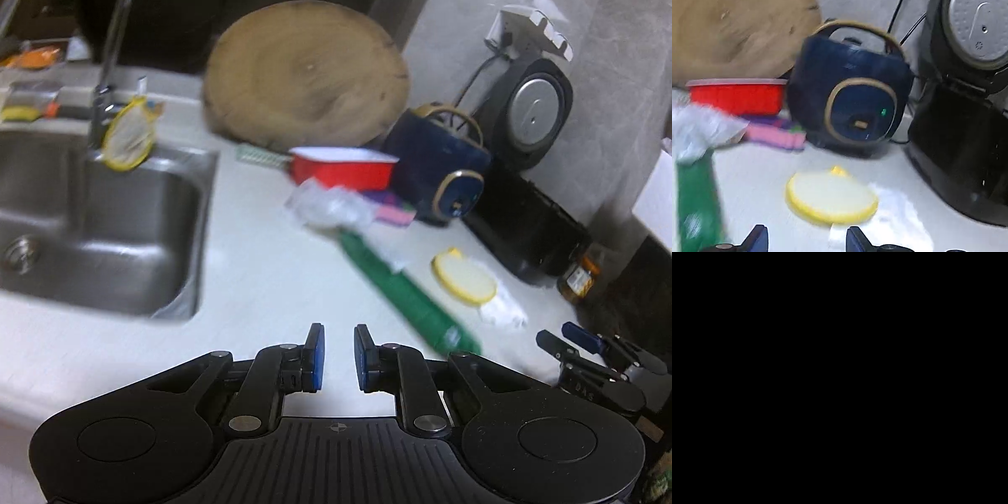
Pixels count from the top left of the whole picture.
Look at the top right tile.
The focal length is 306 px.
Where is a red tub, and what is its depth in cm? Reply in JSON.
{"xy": [737, 94], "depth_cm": 48.0}
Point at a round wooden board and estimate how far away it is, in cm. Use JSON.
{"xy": [731, 21], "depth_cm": 59.0}
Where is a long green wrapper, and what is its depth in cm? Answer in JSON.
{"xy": [698, 206], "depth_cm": 24.5}
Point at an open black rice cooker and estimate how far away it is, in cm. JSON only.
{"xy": [982, 137], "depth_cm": 37.9}
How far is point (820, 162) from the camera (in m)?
0.480
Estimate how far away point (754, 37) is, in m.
0.593
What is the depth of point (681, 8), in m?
0.592
